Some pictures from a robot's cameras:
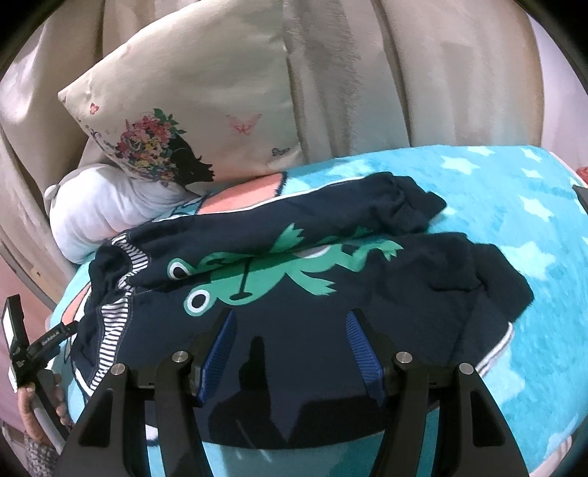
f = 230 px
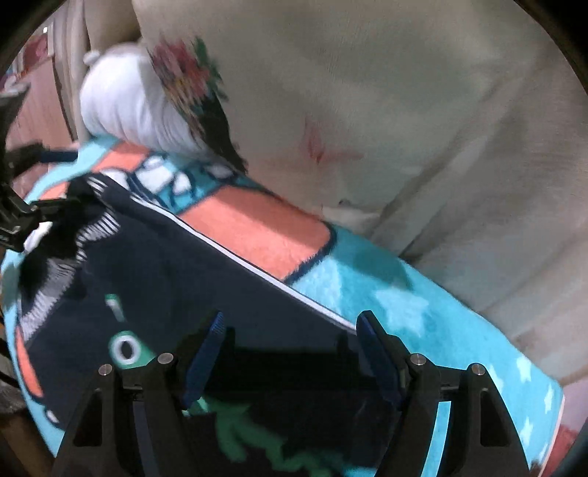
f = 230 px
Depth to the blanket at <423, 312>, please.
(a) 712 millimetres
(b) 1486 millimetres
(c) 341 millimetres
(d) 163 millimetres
d
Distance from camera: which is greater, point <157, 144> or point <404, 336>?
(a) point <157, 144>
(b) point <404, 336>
a
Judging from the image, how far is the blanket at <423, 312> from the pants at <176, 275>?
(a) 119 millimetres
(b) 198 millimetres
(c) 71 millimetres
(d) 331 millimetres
b
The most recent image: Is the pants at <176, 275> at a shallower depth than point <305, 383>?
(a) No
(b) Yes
a
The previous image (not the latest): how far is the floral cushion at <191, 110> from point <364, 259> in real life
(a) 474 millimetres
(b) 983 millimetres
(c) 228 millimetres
c
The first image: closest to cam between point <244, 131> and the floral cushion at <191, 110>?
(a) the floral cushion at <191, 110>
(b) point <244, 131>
a
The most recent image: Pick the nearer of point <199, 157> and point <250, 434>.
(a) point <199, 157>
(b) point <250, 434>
b
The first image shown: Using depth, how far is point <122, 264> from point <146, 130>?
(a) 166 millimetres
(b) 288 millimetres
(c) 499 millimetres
a
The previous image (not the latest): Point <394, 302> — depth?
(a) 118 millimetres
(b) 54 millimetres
a
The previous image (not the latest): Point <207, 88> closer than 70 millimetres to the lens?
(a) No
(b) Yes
a
